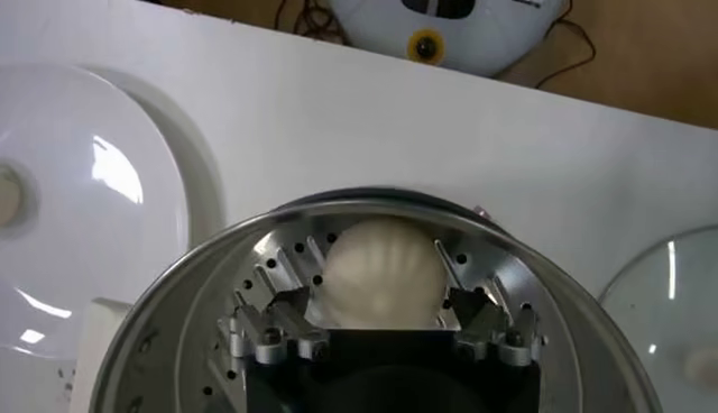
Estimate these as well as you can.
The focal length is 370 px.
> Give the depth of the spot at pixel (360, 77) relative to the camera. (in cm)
37.5
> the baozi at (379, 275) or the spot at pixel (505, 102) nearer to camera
baozi at (379, 275)
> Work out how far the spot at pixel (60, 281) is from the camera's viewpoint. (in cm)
42.0
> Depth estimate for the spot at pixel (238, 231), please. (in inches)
8.1
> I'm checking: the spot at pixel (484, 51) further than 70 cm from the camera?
yep
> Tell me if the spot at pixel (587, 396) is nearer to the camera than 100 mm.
nope
